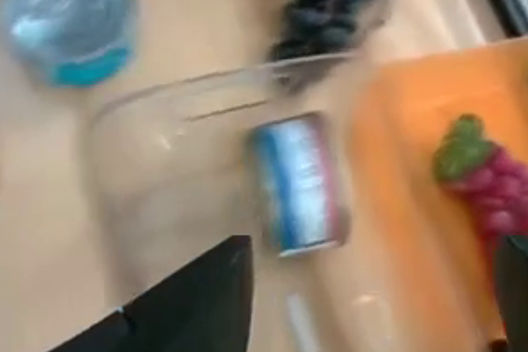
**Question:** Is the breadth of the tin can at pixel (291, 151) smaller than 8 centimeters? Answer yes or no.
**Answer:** yes

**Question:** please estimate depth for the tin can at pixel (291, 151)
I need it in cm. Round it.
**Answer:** 32 centimeters

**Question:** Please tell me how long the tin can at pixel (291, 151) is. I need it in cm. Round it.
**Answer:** 8 centimeters

